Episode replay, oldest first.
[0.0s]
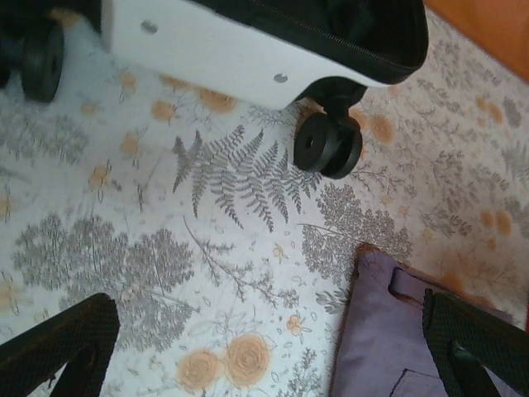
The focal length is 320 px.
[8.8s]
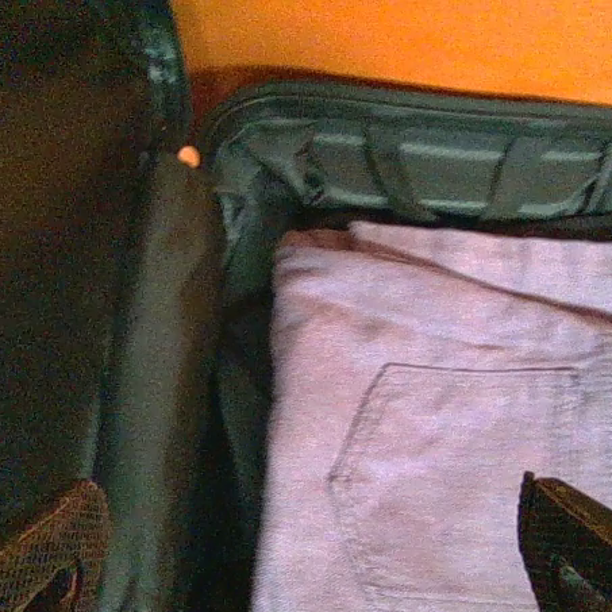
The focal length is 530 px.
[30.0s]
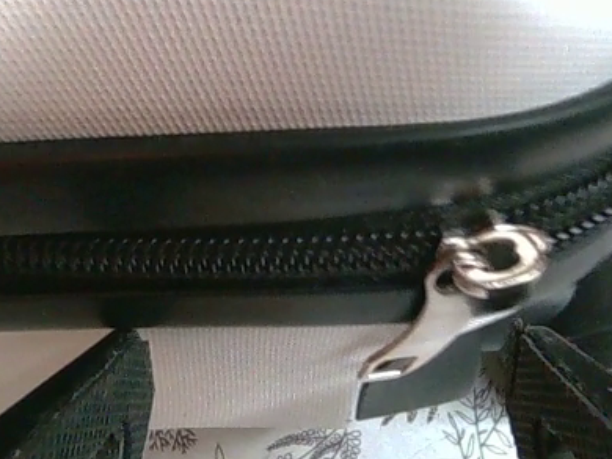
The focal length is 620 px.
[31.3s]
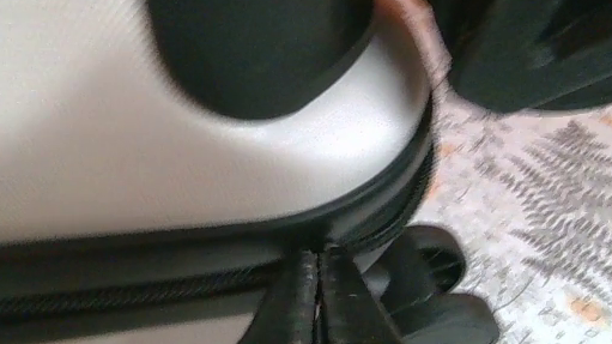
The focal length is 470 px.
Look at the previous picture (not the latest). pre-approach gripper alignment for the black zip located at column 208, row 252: Left by 15 mm, then up by 27 mm.
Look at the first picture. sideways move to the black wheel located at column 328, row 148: Right by 52 mm.
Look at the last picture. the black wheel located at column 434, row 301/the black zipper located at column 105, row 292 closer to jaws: The black zipper.
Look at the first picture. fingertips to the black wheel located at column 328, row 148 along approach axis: 204 mm.
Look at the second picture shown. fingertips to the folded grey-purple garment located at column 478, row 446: 197 mm.
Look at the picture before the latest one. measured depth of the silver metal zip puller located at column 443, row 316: 85 mm.
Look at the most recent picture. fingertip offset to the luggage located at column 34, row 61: Left by 39 mm, then up by 50 mm, then back by 13 mm.
